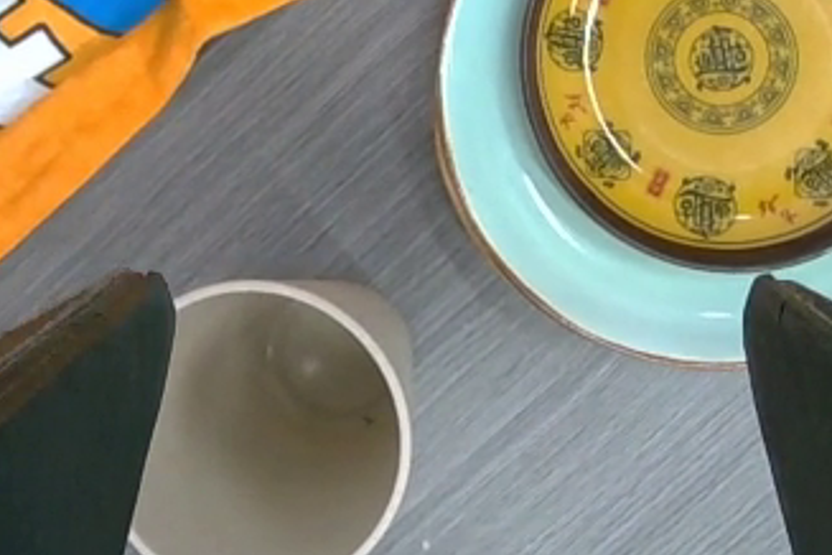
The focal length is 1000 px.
In image terms, the vertical direction the cup @ column 273, row 436 must move to reach the green plate @ column 718, row 80 is up.
Answer: to be horizontally centred in the photo, the cup @ column 273, row 436 moves right.
With the green plate @ column 718, row 80 as the reference, the cup @ column 273, row 436 lies to the left in the picture.
